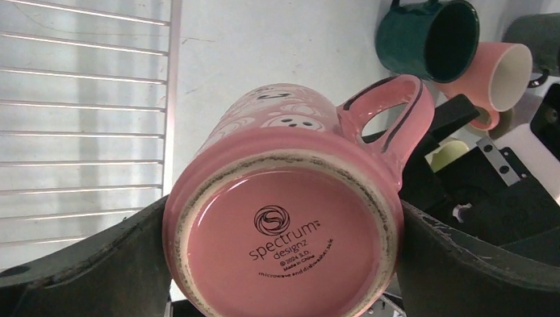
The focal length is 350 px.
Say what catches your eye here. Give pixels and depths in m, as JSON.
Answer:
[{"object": "dark grey mug", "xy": [557, 41], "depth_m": 0.467}]

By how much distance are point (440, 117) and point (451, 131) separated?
13 millimetres

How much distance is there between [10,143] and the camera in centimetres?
29.9

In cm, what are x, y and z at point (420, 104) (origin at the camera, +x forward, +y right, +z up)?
(15.3, 6.3, 2.4)

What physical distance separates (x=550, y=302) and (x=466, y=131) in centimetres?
59.0

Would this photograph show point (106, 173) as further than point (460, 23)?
No

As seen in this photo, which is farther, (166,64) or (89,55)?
(166,64)

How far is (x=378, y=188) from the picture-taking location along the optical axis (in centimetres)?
10.8

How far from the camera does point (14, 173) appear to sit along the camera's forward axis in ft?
1.01

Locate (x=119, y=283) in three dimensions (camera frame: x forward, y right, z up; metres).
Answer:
(0.089, -0.041, -0.032)

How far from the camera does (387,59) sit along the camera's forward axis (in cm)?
42.1

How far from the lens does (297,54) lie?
39.1 centimetres

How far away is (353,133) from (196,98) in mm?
259

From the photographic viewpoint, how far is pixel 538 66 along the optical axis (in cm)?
49.3

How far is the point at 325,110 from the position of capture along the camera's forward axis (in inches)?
5.48

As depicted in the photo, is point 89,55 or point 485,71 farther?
point 485,71

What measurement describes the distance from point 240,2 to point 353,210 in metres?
0.30

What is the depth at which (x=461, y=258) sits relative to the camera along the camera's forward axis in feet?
0.26
